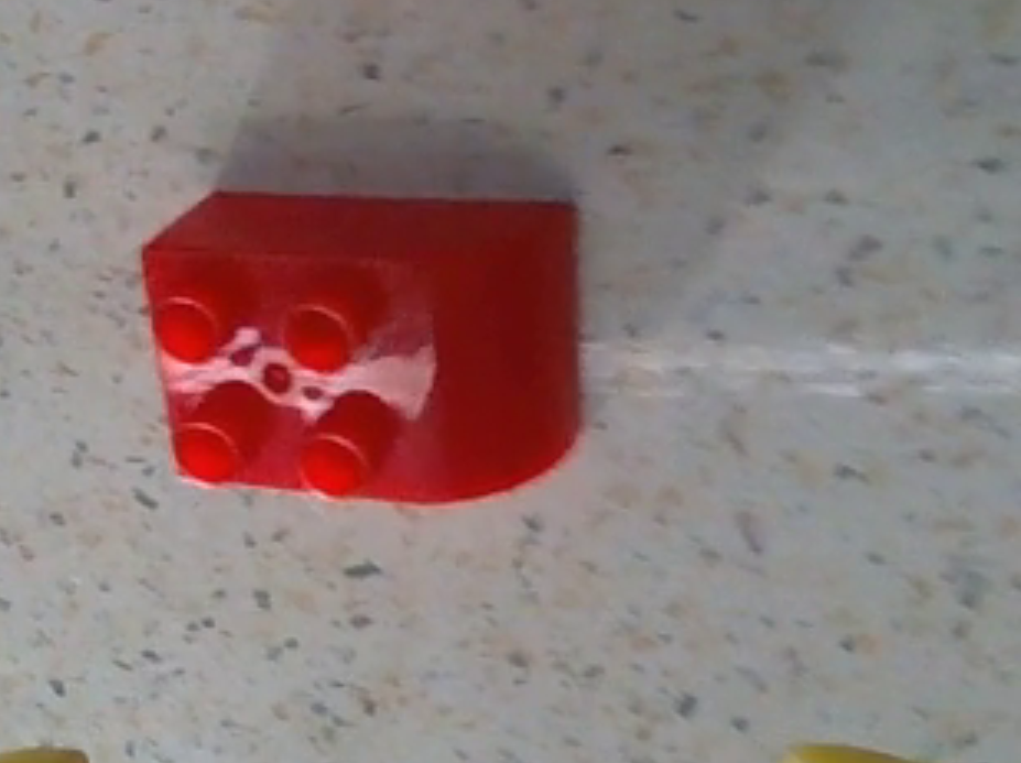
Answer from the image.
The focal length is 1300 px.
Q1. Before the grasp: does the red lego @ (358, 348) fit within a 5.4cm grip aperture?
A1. Yep

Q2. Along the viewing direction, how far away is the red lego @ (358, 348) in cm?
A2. 14.1

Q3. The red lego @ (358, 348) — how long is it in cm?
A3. 4.9

